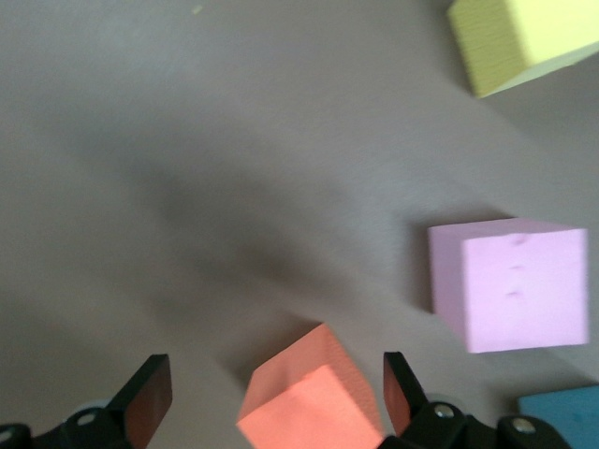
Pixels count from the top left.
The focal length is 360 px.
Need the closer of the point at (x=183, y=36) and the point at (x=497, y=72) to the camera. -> point at (x=497, y=72)
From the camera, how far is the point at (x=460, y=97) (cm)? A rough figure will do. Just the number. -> 23
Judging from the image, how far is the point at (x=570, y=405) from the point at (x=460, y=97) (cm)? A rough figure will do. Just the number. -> 21
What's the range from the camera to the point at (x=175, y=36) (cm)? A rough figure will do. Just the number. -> 24
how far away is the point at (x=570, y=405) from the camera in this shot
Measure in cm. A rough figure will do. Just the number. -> 23
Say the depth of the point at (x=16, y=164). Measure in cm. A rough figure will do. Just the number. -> 25
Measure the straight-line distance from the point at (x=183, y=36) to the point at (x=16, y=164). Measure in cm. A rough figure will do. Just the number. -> 15
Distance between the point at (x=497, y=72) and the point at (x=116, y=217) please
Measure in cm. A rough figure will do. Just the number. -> 26
